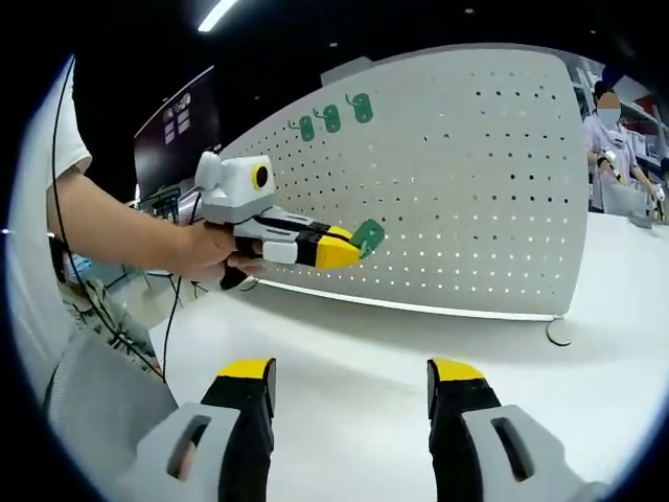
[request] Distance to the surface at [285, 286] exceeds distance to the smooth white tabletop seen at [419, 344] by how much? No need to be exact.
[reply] 0.26 meters
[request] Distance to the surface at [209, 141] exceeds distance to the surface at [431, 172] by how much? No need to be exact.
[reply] 0.29 meters
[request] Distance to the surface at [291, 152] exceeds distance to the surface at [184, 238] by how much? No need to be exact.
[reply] 0.15 meters
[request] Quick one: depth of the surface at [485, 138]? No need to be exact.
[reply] 0.19 meters
